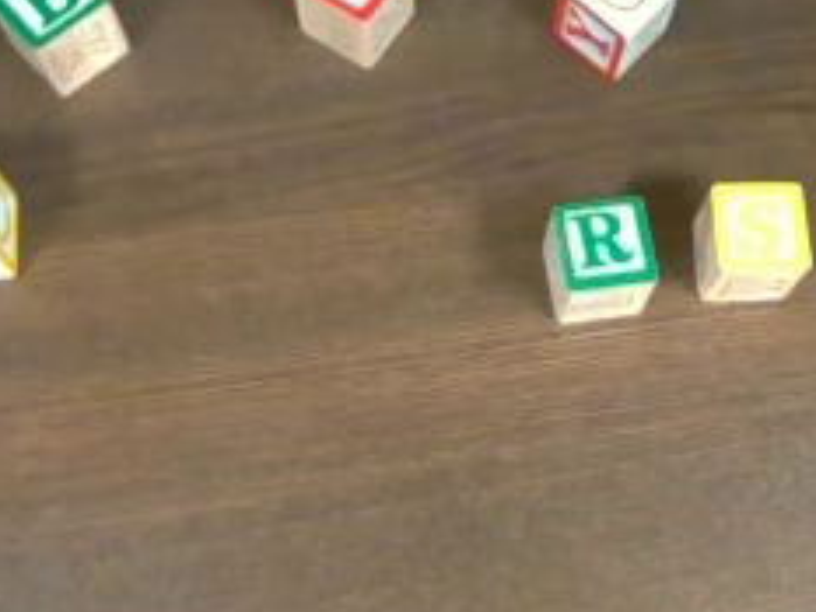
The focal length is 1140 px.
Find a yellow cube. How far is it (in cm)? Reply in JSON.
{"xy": [754, 239], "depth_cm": 36.4}
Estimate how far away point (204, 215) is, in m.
0.38
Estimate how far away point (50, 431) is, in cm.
35.7
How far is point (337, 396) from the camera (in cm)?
36.9
